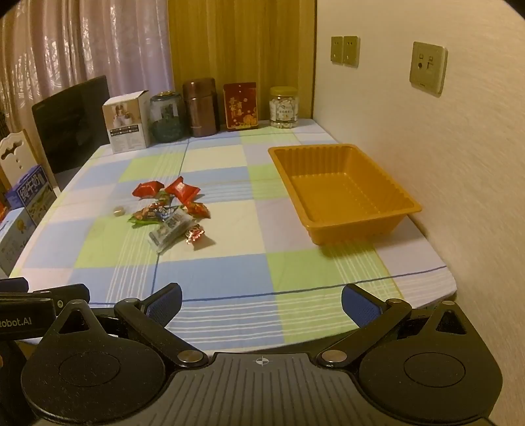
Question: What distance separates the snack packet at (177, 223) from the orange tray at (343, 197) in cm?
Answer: 32.2 cm.

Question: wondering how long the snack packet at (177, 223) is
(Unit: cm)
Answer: 8.2 cm.

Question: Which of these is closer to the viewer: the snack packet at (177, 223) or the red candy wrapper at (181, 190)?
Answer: The snack packet.

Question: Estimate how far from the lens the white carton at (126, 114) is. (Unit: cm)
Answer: 63.4 cm.

